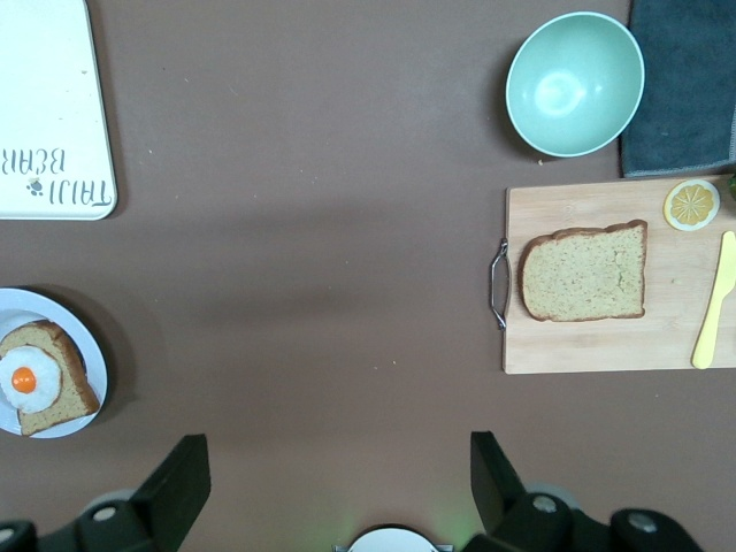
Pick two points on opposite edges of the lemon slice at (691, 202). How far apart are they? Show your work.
Physical size ≈ 5.7 cm
Opposite edges: (691, 179), (691, 230)
Size in pixels = 230 − 179 = 51 px
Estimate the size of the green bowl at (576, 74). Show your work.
Physical size ≈ 13.2 cm
Opposite edges: (529, 37), (621, 130)
Size in pixels = √((621 − 529)² + (130 − 37)²) = 131 px
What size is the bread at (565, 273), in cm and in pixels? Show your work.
Physical size ≈ 14.2 cm
Opposite edges: (519, 276), (643, 268)
Size in pixels = √((643 − 519)² + (276 − 268)²) = 124 px
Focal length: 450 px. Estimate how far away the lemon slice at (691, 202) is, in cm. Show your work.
Depth = focal length × physical size ÷ size in pixels = 450 × 5.7 ÷ 51 = 50.3 cm
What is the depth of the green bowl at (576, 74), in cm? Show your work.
Depth = focal length × physical size ÷ size in pixels = 450 × 13.2 ÷ 131 = 45.3 cm
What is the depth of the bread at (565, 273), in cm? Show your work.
Depth = focal length × physical size ÷ size in pixels = 450 × 14.2 ÷ 124 = 51.5 cm
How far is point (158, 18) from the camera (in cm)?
48.9
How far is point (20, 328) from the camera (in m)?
0.573
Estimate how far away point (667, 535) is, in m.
0.091
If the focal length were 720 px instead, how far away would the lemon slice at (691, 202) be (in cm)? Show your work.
Depth = focal length × physical size ÷ size in pixels = 720 × 5.7 ÷ 51 = 80.5 cm
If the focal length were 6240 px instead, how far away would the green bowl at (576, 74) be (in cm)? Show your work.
Depth = focal length × physical size ÷ size in pixels = 6240 × 13.2 ÷ 131 = 628.8 cm
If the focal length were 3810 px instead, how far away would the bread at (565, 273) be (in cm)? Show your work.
Depth = focal length × physical size ÷ size in pixels = 3810 × 14.2 ÷ 124 = 436.3 cm
